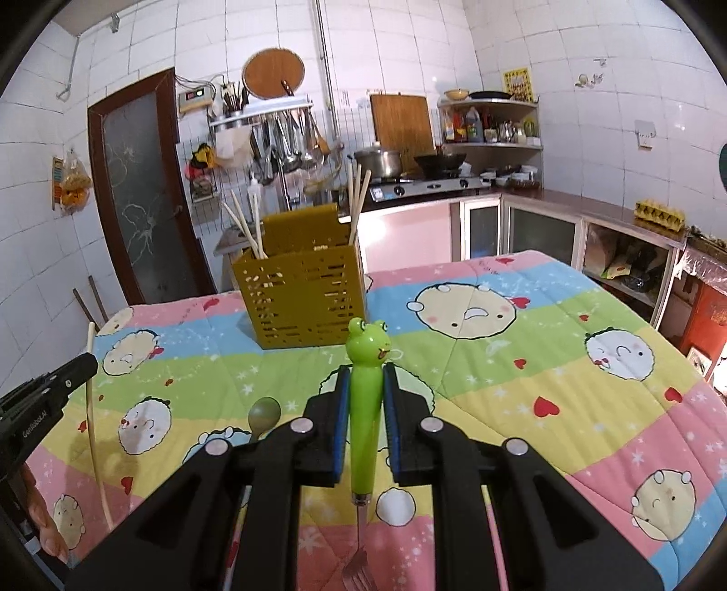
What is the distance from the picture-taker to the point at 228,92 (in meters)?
1.121

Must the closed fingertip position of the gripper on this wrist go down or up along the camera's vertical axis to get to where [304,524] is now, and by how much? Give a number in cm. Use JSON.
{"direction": "down", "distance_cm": 13.2}

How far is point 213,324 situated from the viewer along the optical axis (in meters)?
0.434

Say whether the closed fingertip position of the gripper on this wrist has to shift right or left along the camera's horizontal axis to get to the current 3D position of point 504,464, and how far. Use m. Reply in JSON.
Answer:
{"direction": "right", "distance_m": 0.036}

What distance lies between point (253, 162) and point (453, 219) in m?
1.169

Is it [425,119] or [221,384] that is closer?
[221,384]

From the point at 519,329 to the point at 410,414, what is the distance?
0.289 meters

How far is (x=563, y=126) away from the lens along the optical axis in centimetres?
126.1

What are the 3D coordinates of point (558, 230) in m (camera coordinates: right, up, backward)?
(0.990, 0.346, -1.155)

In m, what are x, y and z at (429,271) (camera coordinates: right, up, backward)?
(0.114, 0.047, -0.488)

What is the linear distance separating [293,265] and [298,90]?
5.222ft

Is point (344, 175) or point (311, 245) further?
point (344, 175)

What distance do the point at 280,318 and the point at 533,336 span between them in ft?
1.045

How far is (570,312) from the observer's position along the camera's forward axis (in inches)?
12.25

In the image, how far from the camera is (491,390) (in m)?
0.243

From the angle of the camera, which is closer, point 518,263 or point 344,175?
point 518,263

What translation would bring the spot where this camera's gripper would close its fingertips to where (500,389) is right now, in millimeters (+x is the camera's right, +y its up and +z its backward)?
(132, -53, -112)

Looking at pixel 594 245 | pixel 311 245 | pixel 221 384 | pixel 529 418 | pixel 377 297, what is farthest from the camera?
pixel 594 245

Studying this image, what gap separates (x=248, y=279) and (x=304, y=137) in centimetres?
142.6

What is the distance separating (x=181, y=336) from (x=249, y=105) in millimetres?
1438

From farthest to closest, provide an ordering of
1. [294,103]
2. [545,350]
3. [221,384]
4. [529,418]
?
[294,103], [221,384], [545,350], [529,418]

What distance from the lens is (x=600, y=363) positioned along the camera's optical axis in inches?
8.71

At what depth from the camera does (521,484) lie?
0.155 feet

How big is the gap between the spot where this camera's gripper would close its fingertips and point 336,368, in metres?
0.189

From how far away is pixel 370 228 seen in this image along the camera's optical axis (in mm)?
1273

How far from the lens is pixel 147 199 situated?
1221 mm

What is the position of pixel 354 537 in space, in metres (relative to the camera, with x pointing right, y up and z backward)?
(-0.007, -0.168, -0.144)
